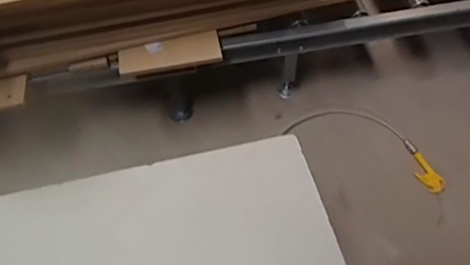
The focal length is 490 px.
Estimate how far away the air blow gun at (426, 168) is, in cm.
147.7
